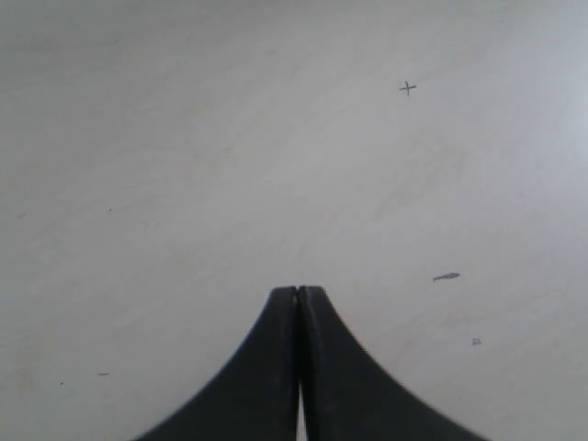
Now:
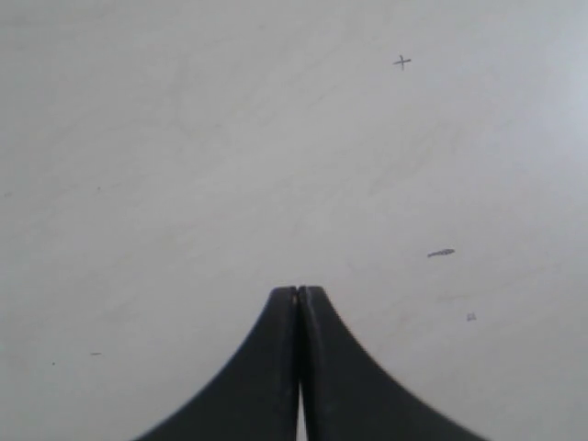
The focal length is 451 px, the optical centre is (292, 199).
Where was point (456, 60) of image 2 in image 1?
[460, 87]
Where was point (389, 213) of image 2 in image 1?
[394, 236]
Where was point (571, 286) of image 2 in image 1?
[575, 311]
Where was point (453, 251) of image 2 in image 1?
[458, 275]
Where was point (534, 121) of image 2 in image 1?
[537, 147]
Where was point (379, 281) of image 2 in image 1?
[385, 304]
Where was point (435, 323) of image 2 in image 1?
[441, 347]
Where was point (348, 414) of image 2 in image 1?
on the gripper
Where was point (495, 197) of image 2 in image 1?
[499, 221]
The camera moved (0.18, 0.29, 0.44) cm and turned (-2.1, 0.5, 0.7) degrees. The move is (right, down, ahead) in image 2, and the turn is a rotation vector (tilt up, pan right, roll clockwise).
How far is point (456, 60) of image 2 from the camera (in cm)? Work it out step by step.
In image 1: (460, 87)
Lens distortion: small
With the camera's turn undone = (460, 87) rotated by (2.1, -0.5, -0.7) degrees = (456, 68)
Parallax in y = 68 - 60 = 8 px, too small to triangulate
Depth: about 25.7 cm
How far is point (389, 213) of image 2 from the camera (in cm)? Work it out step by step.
In image 1: (394, 236)
Lens distortion: small
With the camera's turn undone = (394, 236) rotated by (2.1, -0.5, -0.7) degrees = (390, 218)
Parallax in y = 218 - 213 = 5 px, too small to triangulate
Depth: about 22.8 cm
